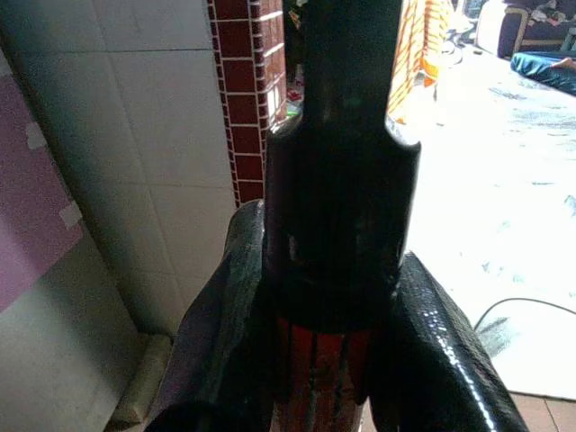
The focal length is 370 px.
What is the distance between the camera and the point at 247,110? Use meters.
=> Approximately 0.574 meters.
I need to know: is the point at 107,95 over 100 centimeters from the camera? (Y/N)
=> N.
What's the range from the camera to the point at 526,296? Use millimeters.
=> Approximately 1077 millimeters.
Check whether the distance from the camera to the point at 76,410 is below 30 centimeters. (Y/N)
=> N.
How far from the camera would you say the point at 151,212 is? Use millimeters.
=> Approximately 753 millimeters.
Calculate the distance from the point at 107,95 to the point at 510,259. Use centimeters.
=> Approximately 124.0 centimeters.
